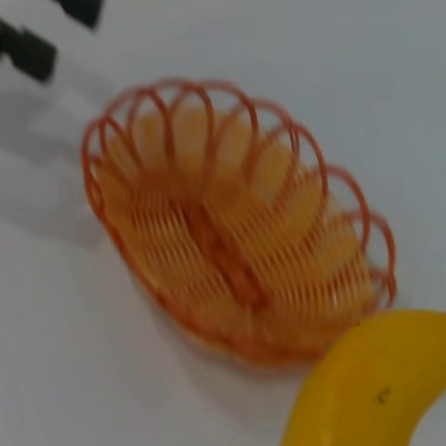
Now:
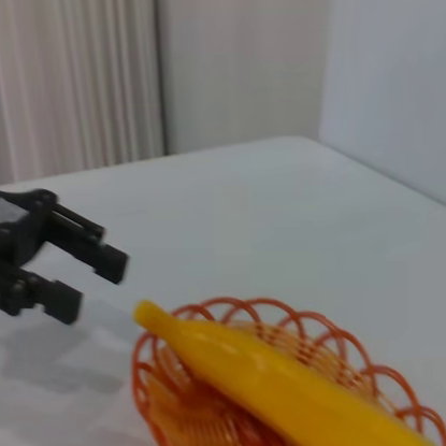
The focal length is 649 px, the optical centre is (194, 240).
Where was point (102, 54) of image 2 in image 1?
out of view
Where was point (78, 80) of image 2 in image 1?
out of view
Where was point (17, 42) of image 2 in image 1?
out of view
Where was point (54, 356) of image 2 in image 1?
out of view
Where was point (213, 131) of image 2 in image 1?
out of view
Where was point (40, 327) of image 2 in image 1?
out of view
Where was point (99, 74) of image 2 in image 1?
out of view
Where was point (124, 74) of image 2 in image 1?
out of view
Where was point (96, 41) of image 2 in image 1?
out of view
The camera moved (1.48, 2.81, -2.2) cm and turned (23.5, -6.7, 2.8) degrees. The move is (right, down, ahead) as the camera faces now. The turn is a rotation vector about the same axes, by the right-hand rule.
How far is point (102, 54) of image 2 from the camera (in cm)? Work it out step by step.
Match in image 1: out of view, so can't triangulate
Estimated depth ~ 157.7 cm
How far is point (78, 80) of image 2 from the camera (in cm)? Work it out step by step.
Match in image 1: out of view, so can't triangulate
Estimated depth ~ 158.3 cm
